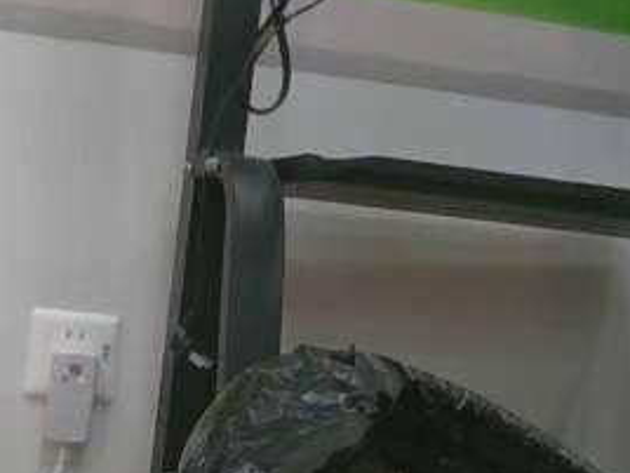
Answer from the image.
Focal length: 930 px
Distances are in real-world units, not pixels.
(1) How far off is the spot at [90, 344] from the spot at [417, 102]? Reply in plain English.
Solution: The actual distance between the spot at [417, 102] and the spot at [90, 344] is close to 0.415 m.
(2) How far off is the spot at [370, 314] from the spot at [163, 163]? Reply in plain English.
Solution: The actual distance between the spot at [163, 163] and the spot at [370, 314] is close to 0.265 m.
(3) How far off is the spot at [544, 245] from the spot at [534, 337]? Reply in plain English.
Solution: The actual distance between the spot at [534, 337] and the spot at [544, 245] is close to 0.099 m.
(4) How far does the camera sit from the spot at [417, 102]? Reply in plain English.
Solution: The camera depth at the spot at [417, 102] is 0.989 m.
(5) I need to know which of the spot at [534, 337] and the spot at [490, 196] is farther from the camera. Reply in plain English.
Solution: Seen from the camera, of the spot at [534, 337] and the spot at [490, 196] the further one is the spot at [534, 337].
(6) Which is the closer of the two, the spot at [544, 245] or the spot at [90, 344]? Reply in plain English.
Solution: Of the spot at [544, 245] and the spot at [90, 344], the one in front from the camera's view is the spot at [90, 344].
